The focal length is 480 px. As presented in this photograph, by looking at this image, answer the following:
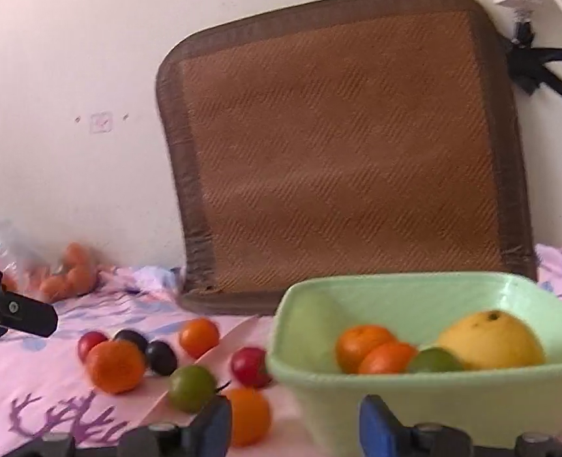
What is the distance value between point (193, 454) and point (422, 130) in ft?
1.45

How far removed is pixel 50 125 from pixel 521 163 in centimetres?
58.5

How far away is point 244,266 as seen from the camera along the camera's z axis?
549 mm

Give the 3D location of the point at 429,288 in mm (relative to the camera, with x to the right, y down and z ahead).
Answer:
(107, 42, 338)

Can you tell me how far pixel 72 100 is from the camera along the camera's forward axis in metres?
0.60

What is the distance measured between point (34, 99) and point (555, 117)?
0.66 metres

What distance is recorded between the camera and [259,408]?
0.763 feet

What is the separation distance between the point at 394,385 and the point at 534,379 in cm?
6.1

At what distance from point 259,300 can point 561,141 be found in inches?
14.28

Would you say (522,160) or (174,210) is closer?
(522,160)

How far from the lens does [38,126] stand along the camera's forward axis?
616 millimetres

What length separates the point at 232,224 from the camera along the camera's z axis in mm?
551

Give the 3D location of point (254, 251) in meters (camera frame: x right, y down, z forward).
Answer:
(-0.029, 0.025, 0.545)

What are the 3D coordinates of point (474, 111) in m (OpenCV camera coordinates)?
(0.193, -0.122, 0.456)

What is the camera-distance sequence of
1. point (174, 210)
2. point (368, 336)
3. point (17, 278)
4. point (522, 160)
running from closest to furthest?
1. point (368, 336)
2. point (522, 160)
3. point (17, 278)
4. point (174, 210)

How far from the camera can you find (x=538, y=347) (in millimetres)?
208

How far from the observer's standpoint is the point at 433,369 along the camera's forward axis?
0.643ft

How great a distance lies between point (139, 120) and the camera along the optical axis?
0.58 m

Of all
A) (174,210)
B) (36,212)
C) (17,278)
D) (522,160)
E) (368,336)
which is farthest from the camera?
(36,212)

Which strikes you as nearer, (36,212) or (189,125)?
(189,125)

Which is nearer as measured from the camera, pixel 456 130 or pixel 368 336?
pixel 368 336

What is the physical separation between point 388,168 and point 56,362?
361mm

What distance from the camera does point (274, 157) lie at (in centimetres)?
52.7
